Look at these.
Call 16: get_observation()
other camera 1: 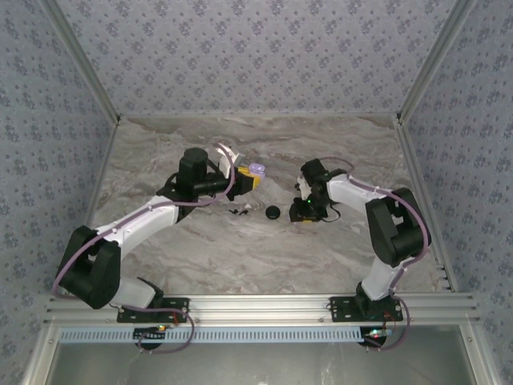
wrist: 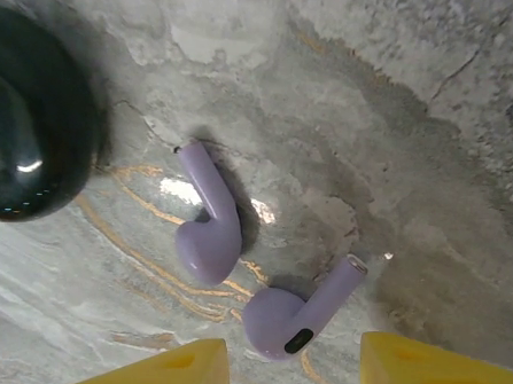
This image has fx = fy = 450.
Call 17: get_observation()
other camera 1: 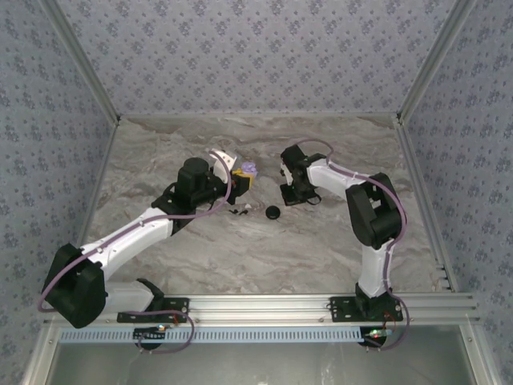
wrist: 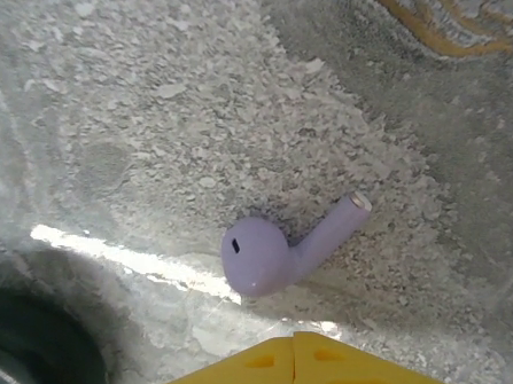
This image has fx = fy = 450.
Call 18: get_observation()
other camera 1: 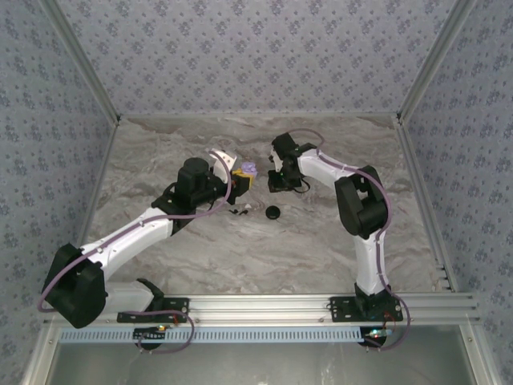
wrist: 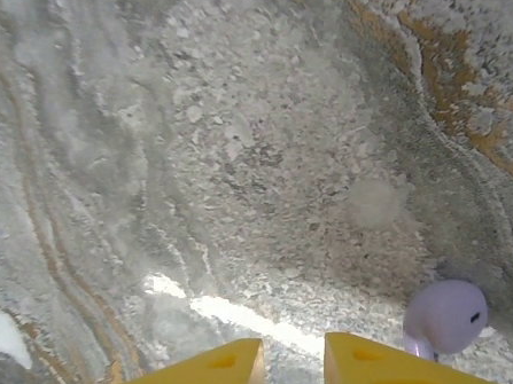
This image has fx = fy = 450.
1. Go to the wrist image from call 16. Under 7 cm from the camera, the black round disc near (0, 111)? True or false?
false
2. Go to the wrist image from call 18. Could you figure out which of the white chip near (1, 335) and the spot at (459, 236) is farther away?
the white chip near (1, 335)
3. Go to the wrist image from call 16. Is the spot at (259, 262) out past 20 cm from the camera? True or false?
false
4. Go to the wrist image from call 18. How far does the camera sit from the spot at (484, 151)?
9.1 cm
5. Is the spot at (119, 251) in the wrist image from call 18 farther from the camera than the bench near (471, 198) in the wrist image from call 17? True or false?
true
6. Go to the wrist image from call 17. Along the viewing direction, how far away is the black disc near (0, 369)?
9.9 cm
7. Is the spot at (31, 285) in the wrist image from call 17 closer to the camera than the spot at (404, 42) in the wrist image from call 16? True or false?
false
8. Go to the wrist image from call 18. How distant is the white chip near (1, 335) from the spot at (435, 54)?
15.4 cm
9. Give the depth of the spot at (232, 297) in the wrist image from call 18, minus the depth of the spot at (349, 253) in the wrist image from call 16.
2.4 cm
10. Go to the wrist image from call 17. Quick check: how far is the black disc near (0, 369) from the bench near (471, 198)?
10.5 cm
